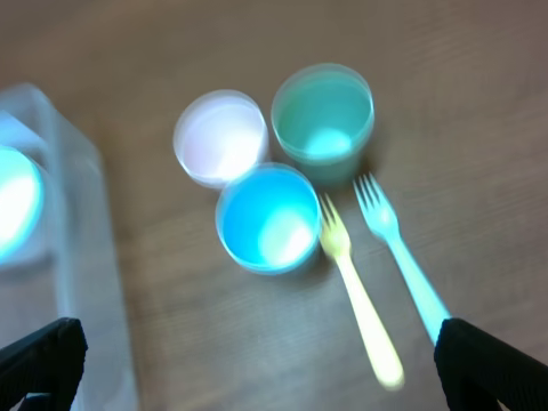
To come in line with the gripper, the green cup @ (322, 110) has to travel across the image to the left.
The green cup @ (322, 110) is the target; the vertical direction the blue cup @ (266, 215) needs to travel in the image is up.
